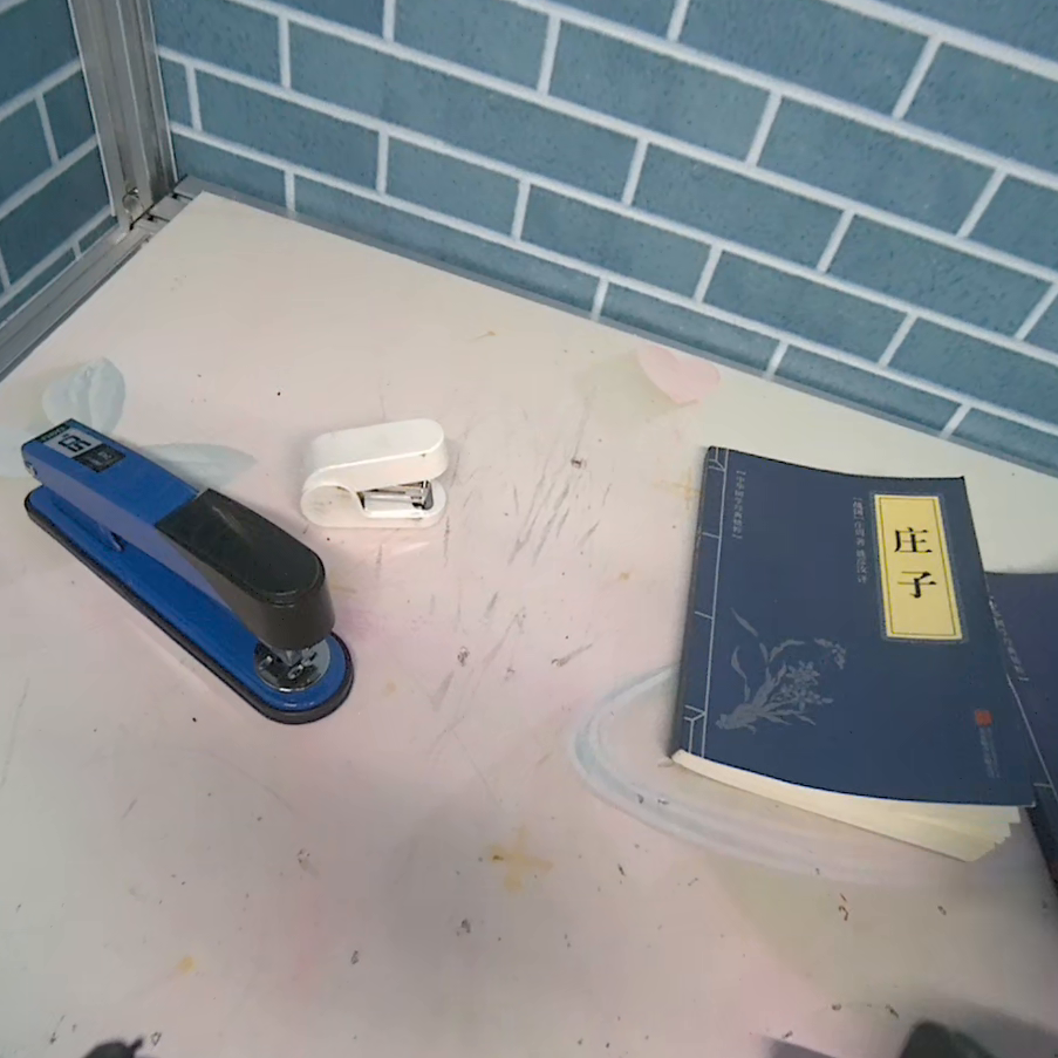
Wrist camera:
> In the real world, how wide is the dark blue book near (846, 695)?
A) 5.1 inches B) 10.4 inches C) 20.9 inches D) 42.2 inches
A
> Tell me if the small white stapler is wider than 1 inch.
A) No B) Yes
B
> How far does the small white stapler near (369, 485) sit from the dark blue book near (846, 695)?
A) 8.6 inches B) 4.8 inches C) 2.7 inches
A
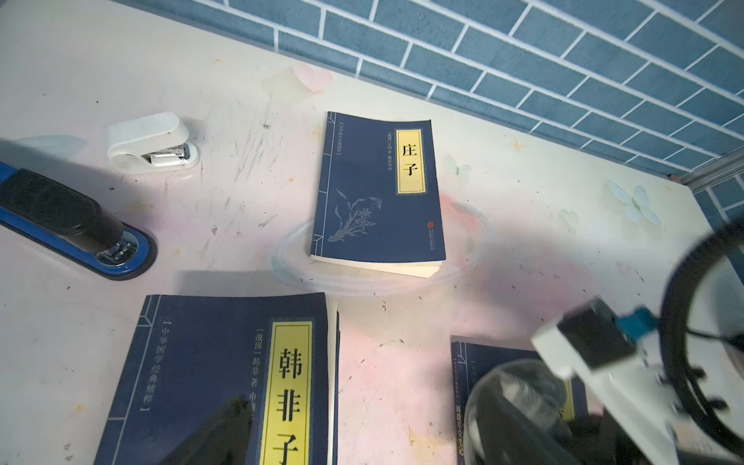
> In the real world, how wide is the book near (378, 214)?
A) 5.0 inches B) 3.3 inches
A
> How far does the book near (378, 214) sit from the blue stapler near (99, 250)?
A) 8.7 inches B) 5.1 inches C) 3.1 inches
A
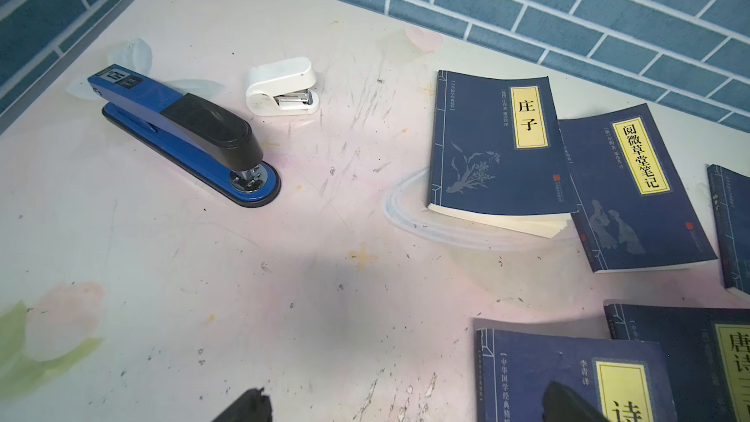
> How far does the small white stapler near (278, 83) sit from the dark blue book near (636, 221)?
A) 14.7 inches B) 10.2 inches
A
